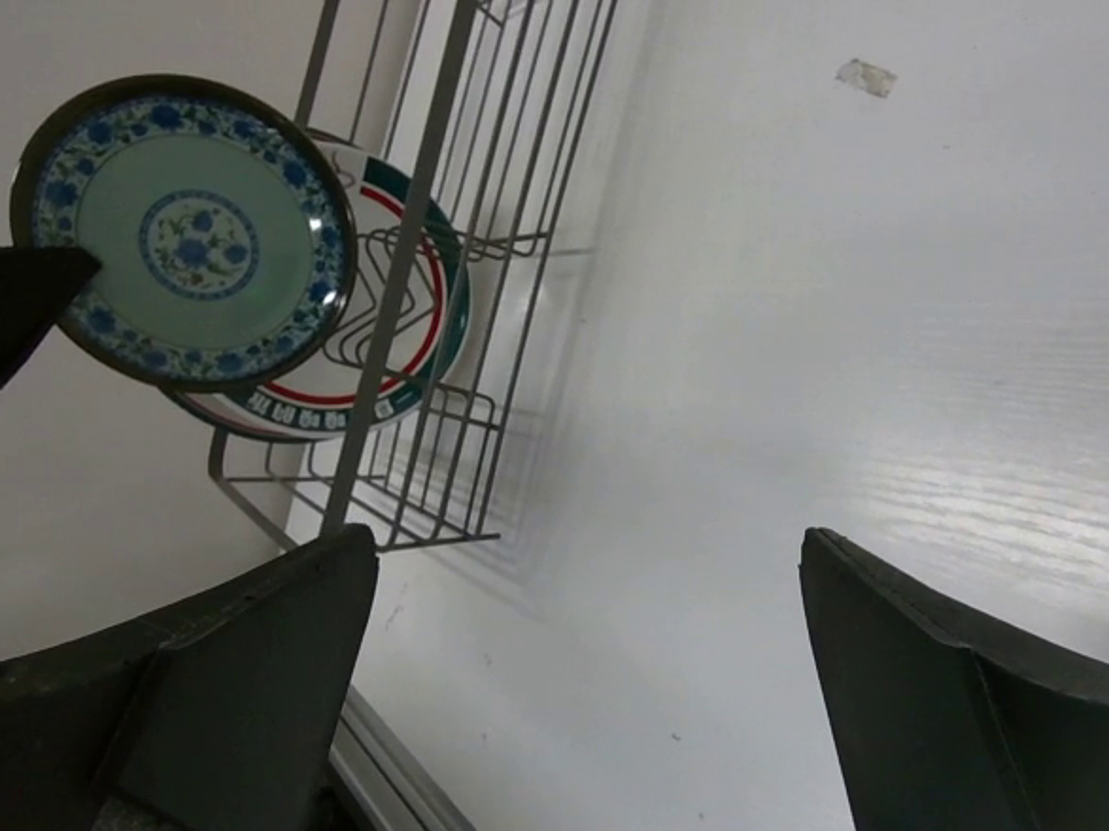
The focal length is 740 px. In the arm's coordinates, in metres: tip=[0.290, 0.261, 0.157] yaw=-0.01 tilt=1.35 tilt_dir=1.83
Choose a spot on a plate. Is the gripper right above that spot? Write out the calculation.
Plate: at (212, 212)
Where the gripper would land: (934, 607)
Gap right in the image ≈ -0.250 m
Gap up in the image ≈ 0.206 m
Image right, in the arm's axes = (cos(yaw), sin(yaw)) = (cos(-0.01), sin(-0.01)) = (1.000, -0.010)
Image up, in the arm's axes = (-sin(yaw), cos(yaw)) = (0.010, 1.000)
Move = gap right × image right + gap up × image up = -0.250 × (1.000, -0.010) + 0.206 × (0.010, 1.000) = (-0.248, 0.208) m
Target = tip + move = (0.290, 0.261) + (-0.248, 0.208) = (0.042, 0.469) m
Distance to move = √((-0.248)² + 0.208²) = 0.324 m
Lined up (within 0.02 m)? 0.324 ≥ 0.02, so no
